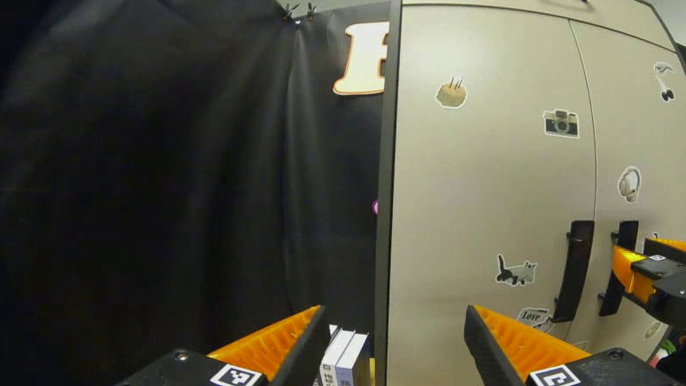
Who is nearer to the camera, the surface at [369, 191] or the surface at [390, 24]?

The surface at [390, 24]

Figure out whether the surface at [453, 63] or the surface at [355, 253] is nearer the camera.

The surface at [453, 63]

What's the distance to the surface at [602, 272] from the camera position? Answer in m.

0.225 m

Which is further off, the surface at [227, 229] or the surface at [589, 360]?

The surface at [227, 229]

